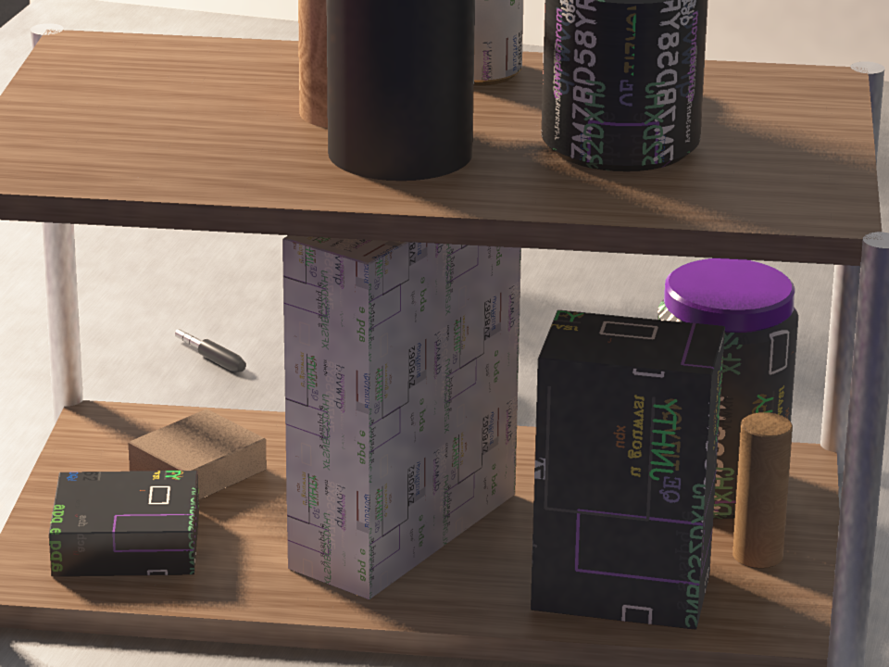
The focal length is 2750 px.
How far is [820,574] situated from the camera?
5.281ft

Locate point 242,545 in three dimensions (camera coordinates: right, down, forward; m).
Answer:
(-0.120, 0.126, 1.633)

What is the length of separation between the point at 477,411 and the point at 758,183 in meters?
0.244

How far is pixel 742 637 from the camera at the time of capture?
1547 mm

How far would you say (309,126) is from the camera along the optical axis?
5.078 ft

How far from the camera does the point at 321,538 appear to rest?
5.193ft

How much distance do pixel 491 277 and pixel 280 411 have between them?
9.71 inches

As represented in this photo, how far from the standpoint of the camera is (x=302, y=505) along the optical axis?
1.582 metres

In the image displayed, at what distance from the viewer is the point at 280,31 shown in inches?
97.75

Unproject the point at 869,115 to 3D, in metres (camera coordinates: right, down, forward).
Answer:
(0.243, -0.125, 1.572)

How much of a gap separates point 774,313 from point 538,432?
0.182 metres

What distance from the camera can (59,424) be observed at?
5.800ft

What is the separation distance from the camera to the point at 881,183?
7.151 feet

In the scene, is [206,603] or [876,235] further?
[206,603]

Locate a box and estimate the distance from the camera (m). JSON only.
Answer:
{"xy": [202, 451], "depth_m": 1.690}

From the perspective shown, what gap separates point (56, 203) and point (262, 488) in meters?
0.305

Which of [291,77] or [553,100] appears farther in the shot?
[291,77]
